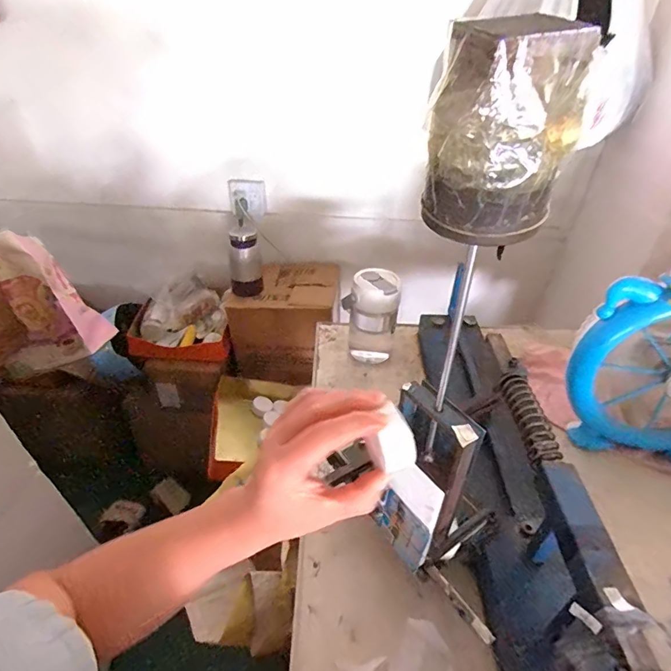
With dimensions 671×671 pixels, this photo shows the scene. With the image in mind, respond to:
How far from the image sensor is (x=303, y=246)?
119.0cm

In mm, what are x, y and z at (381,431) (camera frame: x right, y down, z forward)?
(31, 65, 295)

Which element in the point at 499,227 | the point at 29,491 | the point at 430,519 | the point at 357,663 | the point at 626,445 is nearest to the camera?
the point at 499,227

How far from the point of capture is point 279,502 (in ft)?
0.989

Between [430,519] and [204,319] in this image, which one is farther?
[204,319]

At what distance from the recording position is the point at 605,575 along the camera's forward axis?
1.104 ft

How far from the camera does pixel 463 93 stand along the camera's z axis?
0.174m

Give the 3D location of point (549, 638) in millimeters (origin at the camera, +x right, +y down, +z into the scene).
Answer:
(192, 273, 406)

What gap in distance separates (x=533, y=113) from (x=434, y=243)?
102.7 cm

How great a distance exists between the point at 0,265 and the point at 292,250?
0.667 metres

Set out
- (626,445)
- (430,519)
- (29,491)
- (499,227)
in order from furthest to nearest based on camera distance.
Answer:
(29,491)
(626,445)
(430,519)
(499,227)

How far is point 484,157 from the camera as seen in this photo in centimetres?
18.1

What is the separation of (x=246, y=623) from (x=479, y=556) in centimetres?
29.4

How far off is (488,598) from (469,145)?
0.463m

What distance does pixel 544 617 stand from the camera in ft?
1.373

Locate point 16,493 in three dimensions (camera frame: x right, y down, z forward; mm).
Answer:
(-517, 255, 669)

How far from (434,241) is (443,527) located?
905mm

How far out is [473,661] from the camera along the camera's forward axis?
42.5 centimetres

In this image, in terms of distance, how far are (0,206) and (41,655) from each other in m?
1.453

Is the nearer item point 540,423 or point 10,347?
point 540,423

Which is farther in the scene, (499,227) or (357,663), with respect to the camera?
(357,663)

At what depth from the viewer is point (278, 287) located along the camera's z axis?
44.39 inches

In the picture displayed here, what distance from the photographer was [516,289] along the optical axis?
120.6cm
